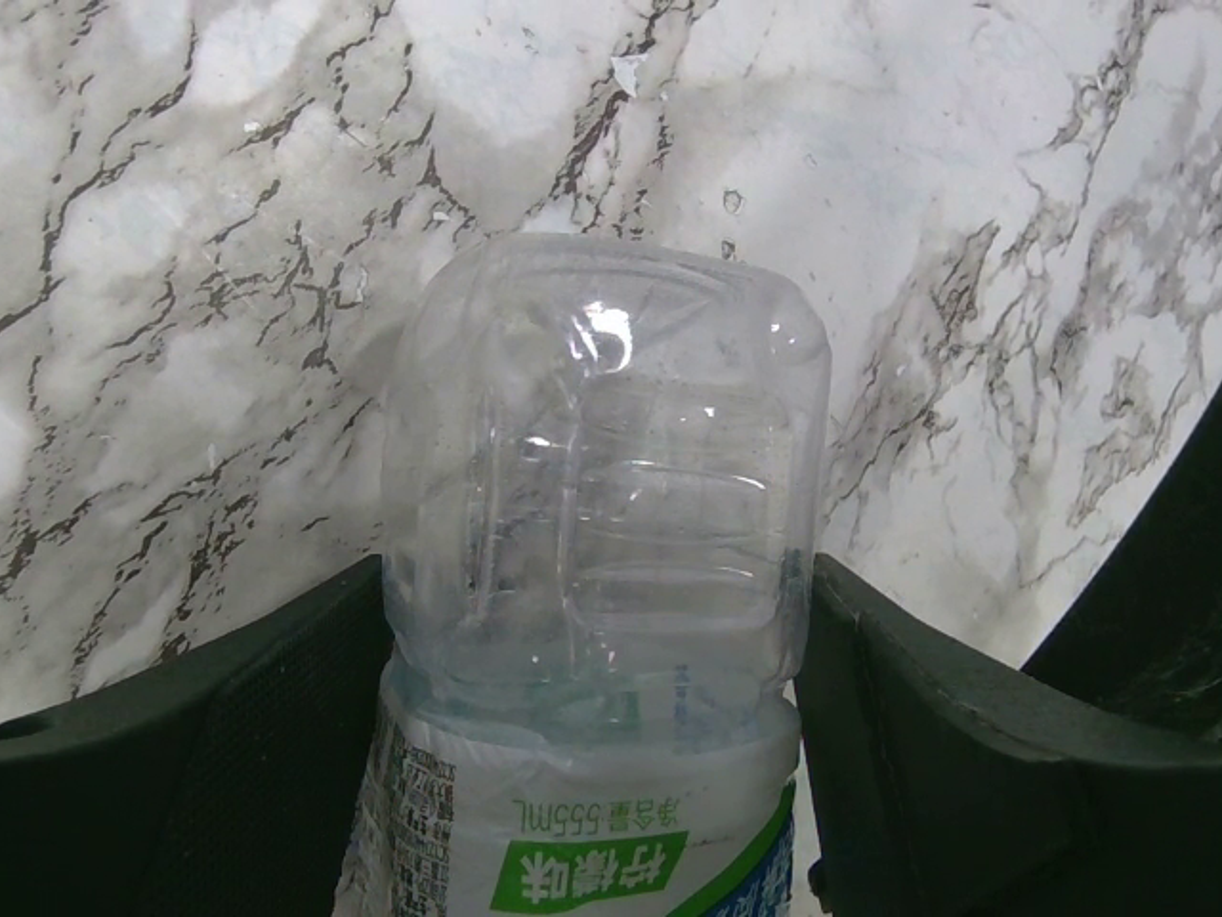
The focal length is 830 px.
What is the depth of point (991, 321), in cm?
24.8
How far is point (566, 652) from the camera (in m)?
0.112
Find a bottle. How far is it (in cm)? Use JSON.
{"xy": [608, 386], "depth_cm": 12.2}
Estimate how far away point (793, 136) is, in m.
0.206
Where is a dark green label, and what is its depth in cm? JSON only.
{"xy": [558, 877], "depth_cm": 10.3}
